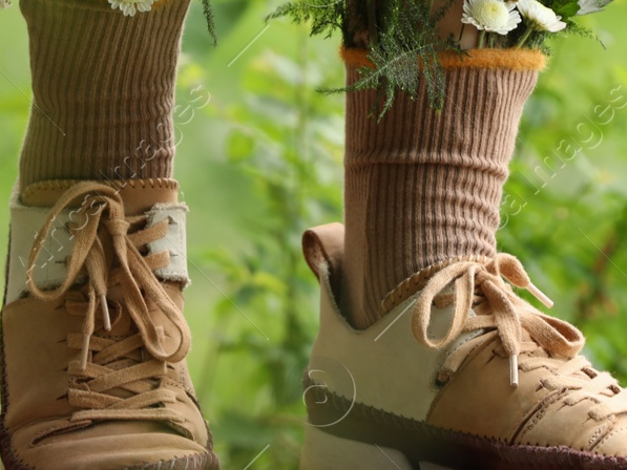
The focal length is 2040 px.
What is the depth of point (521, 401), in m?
1.070
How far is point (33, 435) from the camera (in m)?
1.049
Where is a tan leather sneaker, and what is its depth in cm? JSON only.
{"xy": [497, 406], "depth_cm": 107.5}
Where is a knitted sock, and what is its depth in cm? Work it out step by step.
Pixel: (425, 175)
Opposite edges: (348, 313), (496, 50)
Apparent size = sqrt((496 - 348)**2 + (313 - 50)**2) = 302 px
Physical size ~ 16.5 cm
Depth = focal length * physical size / apparent size = 2040 * 16.5 / 302 = 111.5 cm
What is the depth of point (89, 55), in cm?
107.6
